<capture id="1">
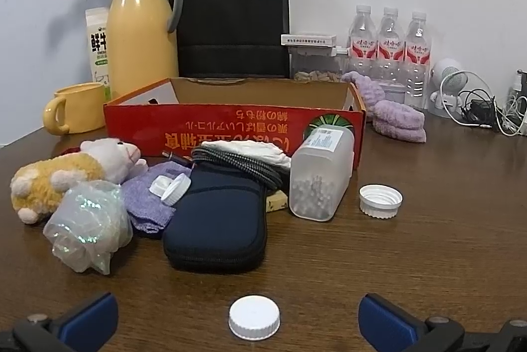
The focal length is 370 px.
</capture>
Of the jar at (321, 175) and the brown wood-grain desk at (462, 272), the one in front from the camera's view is the brown wood-grain desk.
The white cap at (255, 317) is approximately 2.9 cm in width.
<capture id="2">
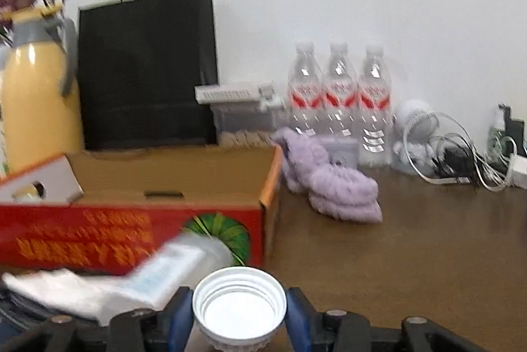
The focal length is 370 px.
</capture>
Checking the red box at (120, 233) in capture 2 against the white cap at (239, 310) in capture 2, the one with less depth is the white cap.
